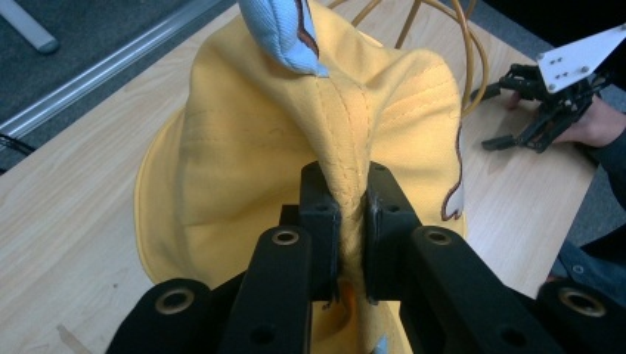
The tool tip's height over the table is 11.2 in.
